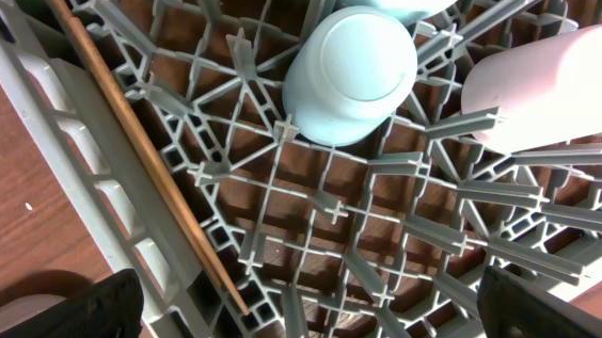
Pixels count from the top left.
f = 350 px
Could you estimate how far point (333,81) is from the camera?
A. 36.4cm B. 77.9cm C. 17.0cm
C.
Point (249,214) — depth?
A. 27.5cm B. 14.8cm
A.
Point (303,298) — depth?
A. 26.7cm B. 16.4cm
A.
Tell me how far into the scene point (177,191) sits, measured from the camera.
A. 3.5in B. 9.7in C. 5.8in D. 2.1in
B.
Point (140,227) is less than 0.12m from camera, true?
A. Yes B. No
B.
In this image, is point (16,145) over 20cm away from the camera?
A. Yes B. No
A.
